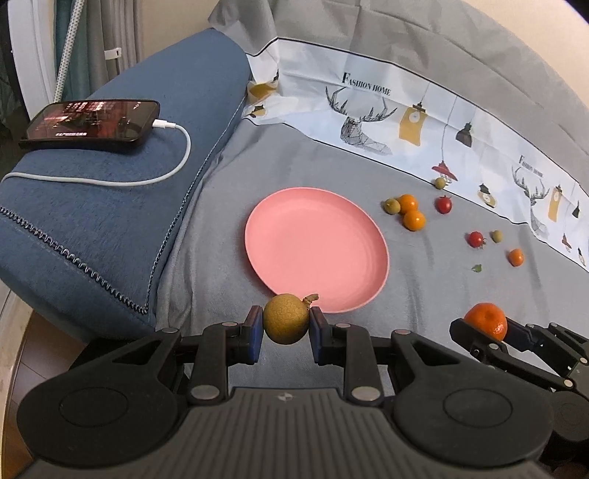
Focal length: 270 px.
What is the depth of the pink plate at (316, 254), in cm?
35.9
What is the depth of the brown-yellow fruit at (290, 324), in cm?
14.3
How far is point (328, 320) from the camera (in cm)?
32.4
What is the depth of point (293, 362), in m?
0.29
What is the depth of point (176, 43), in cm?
40.9
